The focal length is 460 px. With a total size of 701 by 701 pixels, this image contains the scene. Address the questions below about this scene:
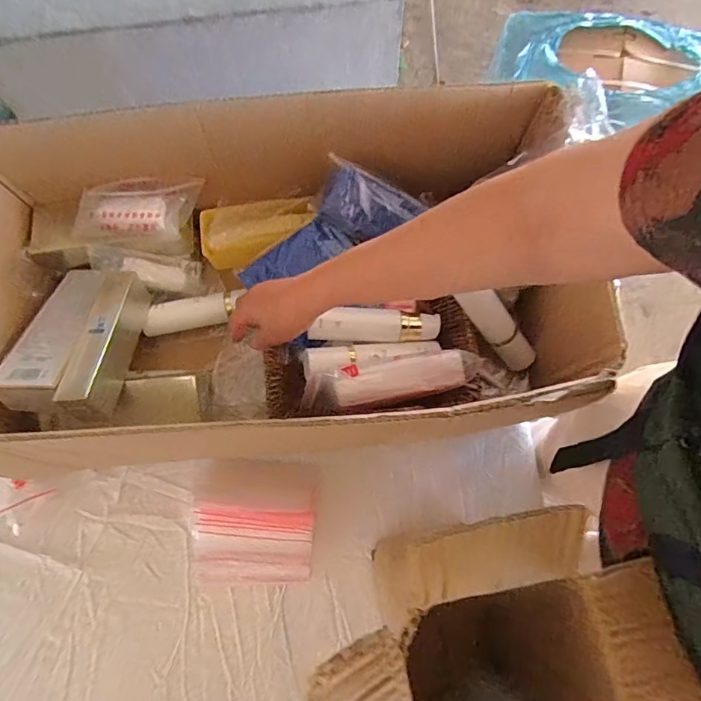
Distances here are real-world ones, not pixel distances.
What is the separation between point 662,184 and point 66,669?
0.749 m

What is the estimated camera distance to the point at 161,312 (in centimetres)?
62.4

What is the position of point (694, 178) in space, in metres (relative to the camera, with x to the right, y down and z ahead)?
(0.147, -0.073, 0.197)

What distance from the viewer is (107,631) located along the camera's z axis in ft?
1.849

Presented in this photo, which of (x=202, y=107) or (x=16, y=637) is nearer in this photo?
(x=202, y=107)

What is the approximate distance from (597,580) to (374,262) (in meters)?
0.278

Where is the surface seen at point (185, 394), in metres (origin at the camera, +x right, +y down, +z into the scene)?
(-0.201, 0.053, 0.564)

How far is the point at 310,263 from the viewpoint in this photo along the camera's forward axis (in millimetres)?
605

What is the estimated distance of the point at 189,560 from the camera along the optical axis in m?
0.579

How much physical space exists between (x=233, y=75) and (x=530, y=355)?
576 mm

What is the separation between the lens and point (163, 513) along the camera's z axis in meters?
0.598

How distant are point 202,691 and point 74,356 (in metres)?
0.418

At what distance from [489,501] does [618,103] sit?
27.19 inches

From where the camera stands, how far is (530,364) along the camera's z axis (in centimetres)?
60.5

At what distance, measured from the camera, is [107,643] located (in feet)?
1.836

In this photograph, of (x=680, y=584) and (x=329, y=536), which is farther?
(x=329, y=536)

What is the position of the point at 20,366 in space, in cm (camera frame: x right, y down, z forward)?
(-36.9, 1.8, 51.8)

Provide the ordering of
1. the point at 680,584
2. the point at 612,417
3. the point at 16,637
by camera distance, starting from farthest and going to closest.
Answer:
the point at 16,637 → the point at 612,417 → the point at 680,584

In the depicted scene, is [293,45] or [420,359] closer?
[420,359]

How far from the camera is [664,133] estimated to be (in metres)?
0.211

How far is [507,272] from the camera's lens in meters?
0.340

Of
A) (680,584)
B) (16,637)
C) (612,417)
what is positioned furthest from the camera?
(16,637)

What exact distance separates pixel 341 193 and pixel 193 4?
0.308 m
